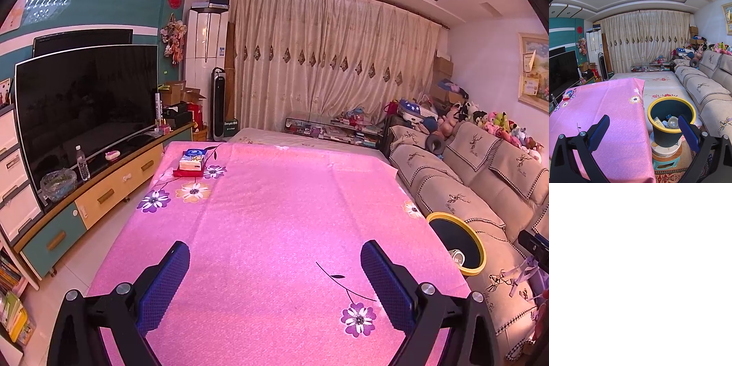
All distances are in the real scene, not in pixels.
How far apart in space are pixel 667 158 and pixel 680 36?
3.104 m

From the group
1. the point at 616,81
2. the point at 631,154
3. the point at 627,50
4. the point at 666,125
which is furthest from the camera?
the point at 627,50

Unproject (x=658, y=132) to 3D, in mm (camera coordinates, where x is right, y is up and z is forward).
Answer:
(82, -194, 370)

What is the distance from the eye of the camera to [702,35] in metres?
1.679

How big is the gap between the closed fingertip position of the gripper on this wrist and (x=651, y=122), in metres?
0.233

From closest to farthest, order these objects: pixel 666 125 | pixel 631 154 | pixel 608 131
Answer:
pixel 631 154 → pixel 608 131 → pixel 666 125

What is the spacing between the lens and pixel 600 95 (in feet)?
1.563

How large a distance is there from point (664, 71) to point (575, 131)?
8.302ft

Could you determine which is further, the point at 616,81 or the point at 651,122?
the point at 616,81

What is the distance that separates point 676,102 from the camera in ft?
1.521

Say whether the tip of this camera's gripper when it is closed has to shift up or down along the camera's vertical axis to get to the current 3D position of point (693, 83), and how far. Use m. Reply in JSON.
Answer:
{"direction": "up", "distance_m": 0.165}

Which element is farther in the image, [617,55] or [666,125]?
[617,55]

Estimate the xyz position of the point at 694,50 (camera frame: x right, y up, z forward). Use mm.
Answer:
(1612, 1246, 2012)

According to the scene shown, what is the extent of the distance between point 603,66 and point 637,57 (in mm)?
1220

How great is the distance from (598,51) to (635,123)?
9.226ft

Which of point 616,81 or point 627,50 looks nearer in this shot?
point 616,81

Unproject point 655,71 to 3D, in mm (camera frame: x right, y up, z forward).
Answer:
(454, 601, 2540)

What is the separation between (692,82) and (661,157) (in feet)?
3.701

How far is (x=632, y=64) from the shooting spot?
117.37 inches

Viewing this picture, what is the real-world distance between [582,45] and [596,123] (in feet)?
8.835

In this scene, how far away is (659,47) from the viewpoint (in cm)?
255.4

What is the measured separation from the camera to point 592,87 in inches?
22.55

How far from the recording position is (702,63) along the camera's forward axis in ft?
5.187

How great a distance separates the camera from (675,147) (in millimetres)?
427

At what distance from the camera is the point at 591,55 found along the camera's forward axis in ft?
7.438

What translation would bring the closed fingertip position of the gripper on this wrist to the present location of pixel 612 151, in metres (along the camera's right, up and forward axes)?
(-0.089, -0.135, 0.067)

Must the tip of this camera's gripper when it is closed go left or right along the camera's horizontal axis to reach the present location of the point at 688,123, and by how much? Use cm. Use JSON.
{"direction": "right", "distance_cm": 4.7}
